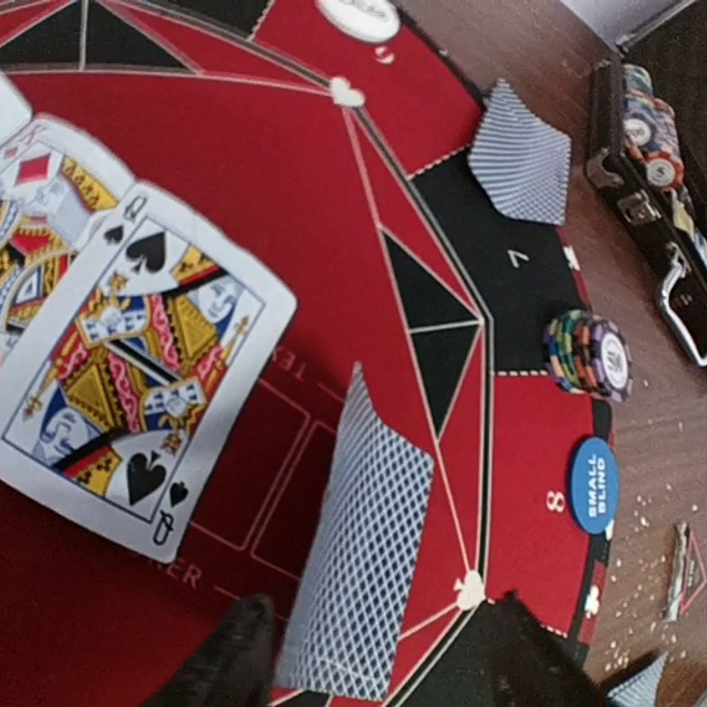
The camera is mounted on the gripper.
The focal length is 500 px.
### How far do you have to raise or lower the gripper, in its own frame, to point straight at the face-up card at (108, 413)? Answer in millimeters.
Go 33 mm up.

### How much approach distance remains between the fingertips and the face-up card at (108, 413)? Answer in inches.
1.1 in more.

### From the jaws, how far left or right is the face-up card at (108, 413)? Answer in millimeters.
Approximately 65 mm left.

